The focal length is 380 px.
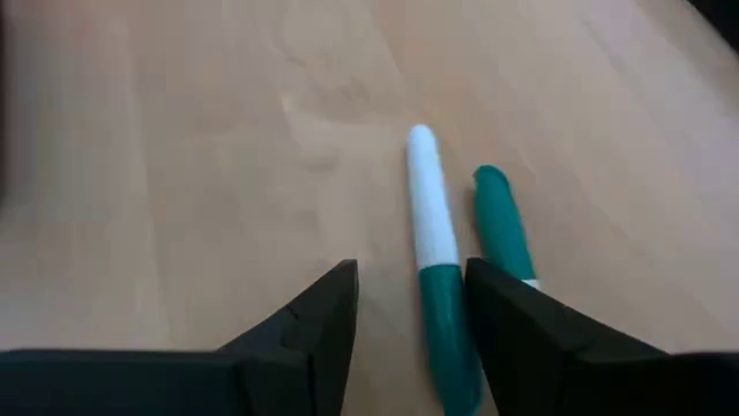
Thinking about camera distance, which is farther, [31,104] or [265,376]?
[31,104]

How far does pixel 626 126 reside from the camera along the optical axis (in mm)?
146

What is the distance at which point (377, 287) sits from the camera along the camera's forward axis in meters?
0.113

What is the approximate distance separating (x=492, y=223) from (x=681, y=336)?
7.0 centimetres

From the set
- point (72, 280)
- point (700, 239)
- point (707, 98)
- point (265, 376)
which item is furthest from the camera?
point (707, 98)

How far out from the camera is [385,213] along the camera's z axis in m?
0.122

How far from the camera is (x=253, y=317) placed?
0.346 feet

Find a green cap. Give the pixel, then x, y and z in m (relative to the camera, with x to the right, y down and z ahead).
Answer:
(448, 329), at (0.020, 0.031, 0.098)

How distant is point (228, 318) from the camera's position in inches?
4.12

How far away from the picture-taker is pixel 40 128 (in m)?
0.119

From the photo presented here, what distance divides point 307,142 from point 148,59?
66 millimetres

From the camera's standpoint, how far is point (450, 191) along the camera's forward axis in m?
0.127

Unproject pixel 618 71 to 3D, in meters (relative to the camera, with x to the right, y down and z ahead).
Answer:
(0.103, -0.058, 0.157)

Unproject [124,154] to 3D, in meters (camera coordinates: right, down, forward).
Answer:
(-0.079, -0.018, 0.119)

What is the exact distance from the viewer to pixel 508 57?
153 mm

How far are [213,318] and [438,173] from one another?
79mm

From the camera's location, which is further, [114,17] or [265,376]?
[114,17]
